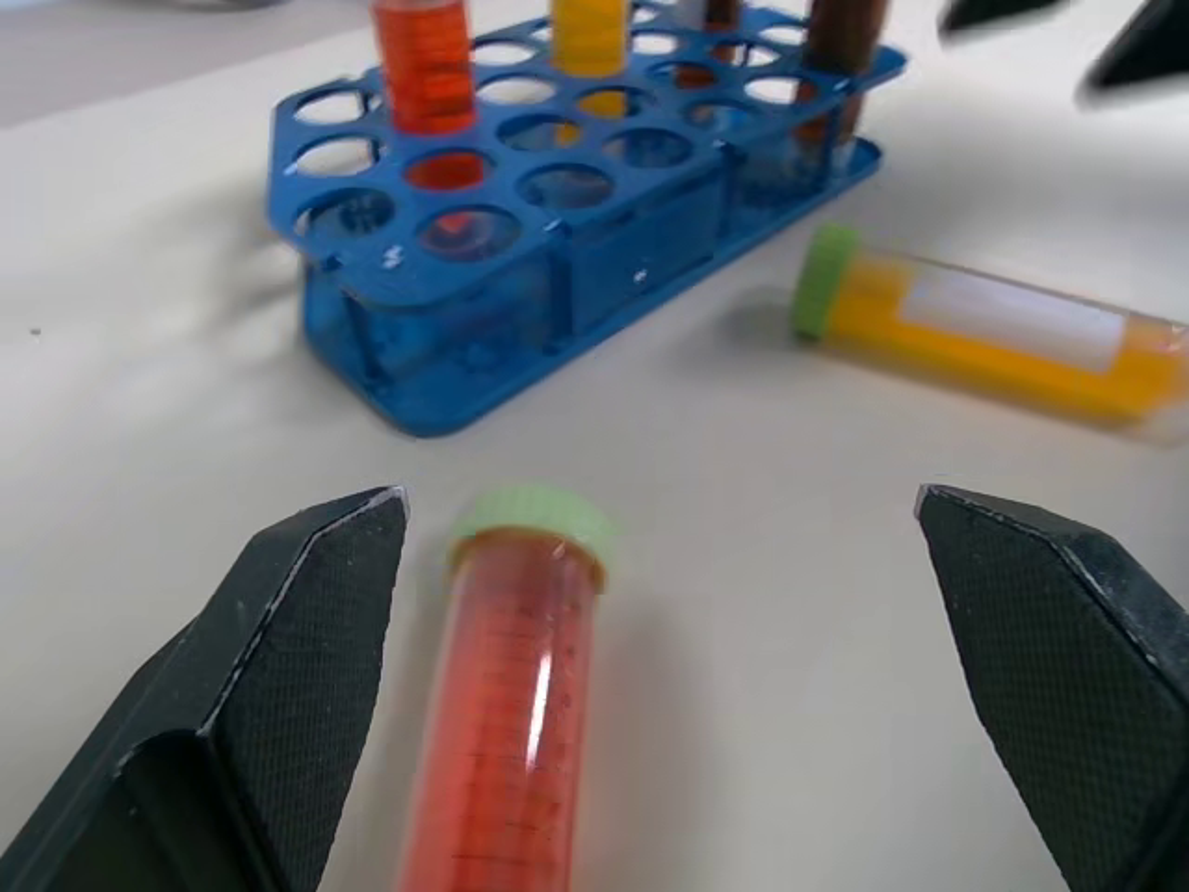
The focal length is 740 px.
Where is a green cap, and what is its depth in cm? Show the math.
Pixel: (831, 249)
Edge pixels: (801, 333), (841, 225)
Span in the image = sqrt((841 - 801)**2 + (333 - 225)**2) = 115 px
Real span ~ 3.5 cm
Distance from the camera = focal length * real span / span in the image = 740 * 3.5 / 115 = 22.5 cm
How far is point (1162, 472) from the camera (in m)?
0.193
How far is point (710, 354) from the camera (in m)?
0.230
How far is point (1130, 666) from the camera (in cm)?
6.2
